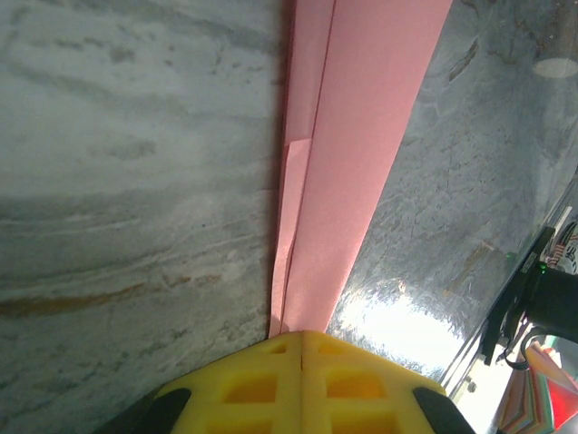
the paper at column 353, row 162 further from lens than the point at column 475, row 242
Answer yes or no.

no

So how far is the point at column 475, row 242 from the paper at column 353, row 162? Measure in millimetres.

about 149 millimetres

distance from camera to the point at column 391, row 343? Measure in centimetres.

about 14.8 centimetres

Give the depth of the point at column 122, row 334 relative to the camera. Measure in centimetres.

about 5.7 centimetres

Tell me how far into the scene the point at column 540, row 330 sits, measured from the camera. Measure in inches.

about 14.6 inches

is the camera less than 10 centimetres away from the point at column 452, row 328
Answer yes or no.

no

